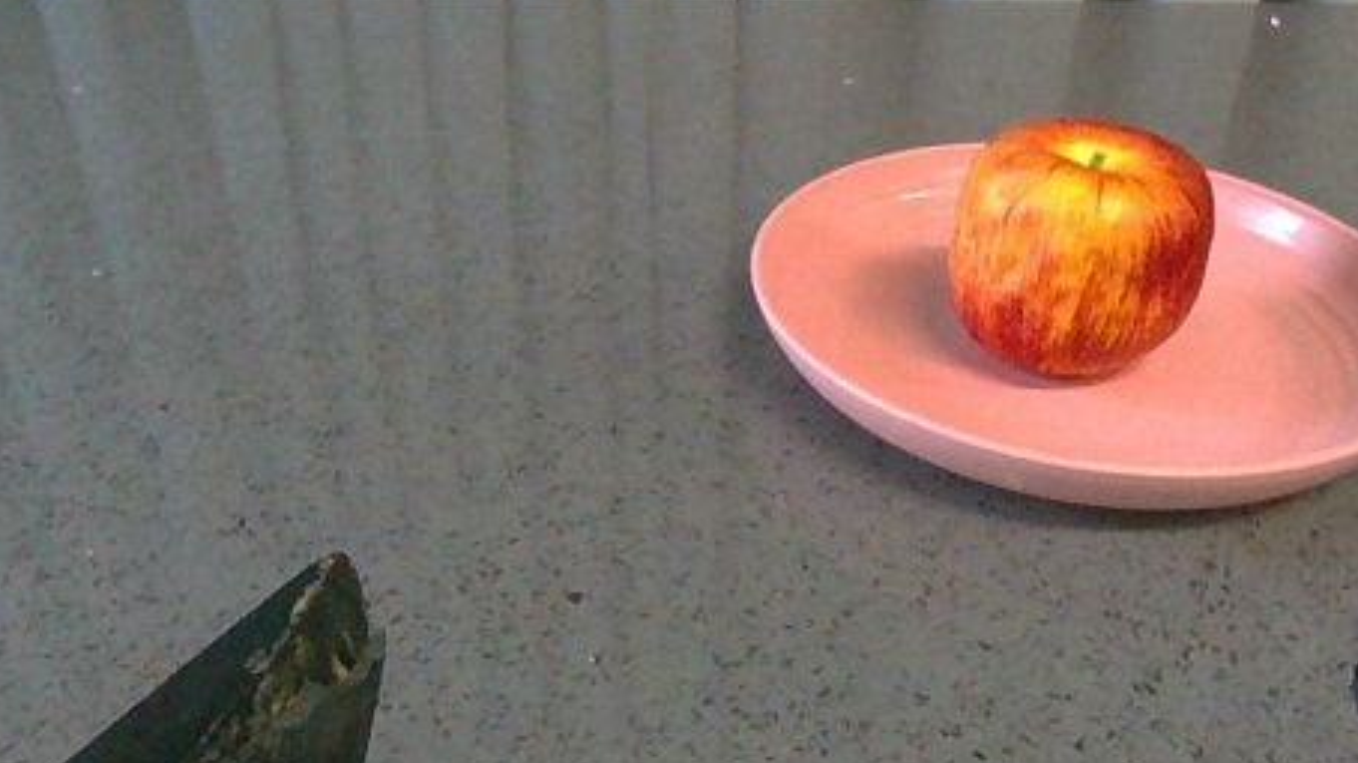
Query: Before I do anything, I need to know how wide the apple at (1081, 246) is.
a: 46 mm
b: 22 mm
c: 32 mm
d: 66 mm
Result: d
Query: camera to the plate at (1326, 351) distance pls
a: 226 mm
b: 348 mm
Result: b
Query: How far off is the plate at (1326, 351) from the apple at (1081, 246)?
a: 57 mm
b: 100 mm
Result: b
